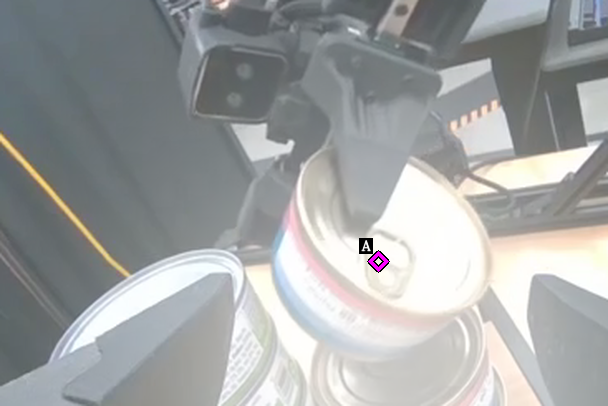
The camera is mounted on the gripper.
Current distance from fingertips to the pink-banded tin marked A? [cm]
9.7
